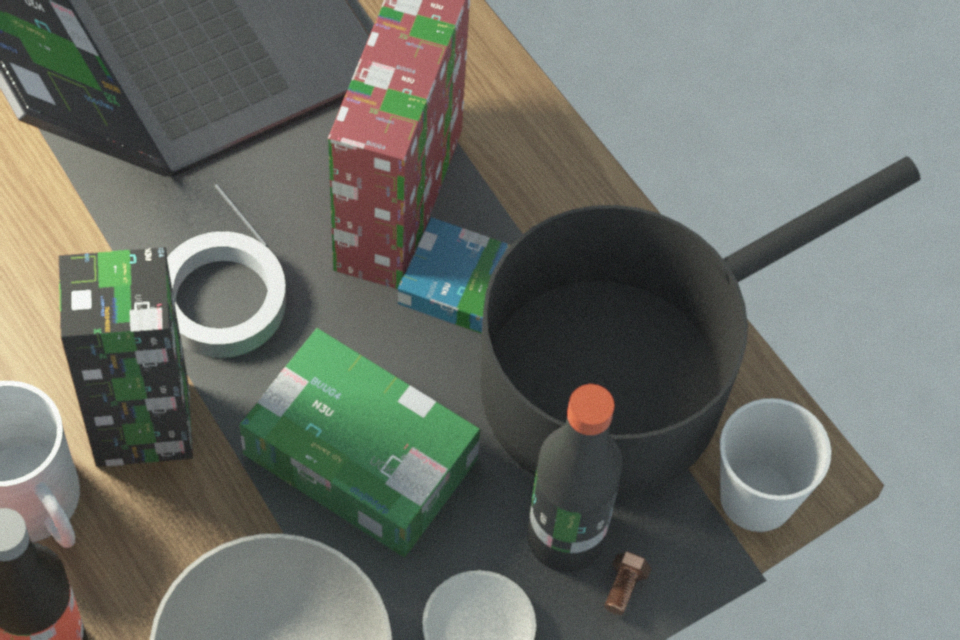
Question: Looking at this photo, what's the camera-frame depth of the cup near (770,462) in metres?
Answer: 1.73 metres

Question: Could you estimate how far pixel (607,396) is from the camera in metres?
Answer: 1.50 metres

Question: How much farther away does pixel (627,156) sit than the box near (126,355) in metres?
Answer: 1.35 metres

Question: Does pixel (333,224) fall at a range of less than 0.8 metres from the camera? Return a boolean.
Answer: false

